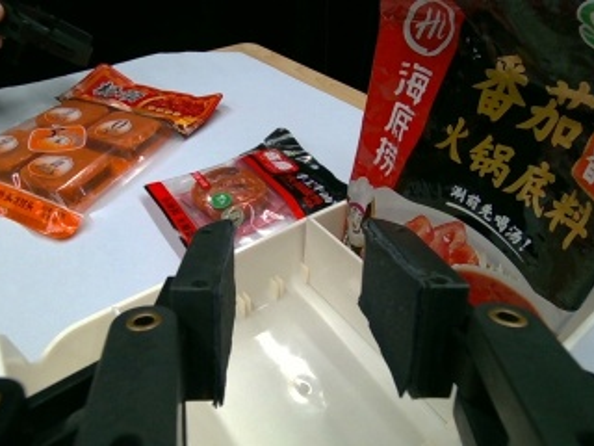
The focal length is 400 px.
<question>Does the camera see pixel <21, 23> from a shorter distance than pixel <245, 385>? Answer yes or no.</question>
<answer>no</answer>
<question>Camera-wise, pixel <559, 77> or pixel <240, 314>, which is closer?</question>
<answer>pixel <559, 77></answer>
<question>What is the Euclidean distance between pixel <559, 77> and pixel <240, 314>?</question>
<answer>19.6 cm</answer>
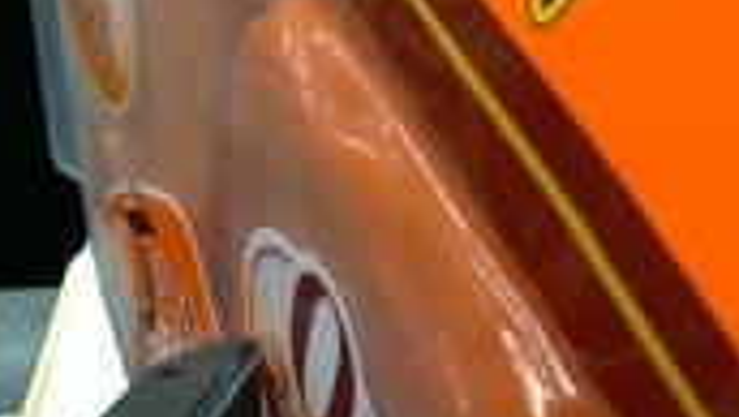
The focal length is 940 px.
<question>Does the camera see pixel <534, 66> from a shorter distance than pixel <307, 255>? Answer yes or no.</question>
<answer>yes</answer>
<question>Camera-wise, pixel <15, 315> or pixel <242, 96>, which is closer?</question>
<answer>pixel <242, 96></answer>
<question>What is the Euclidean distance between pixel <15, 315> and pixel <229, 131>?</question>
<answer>160.5 cm</answer>
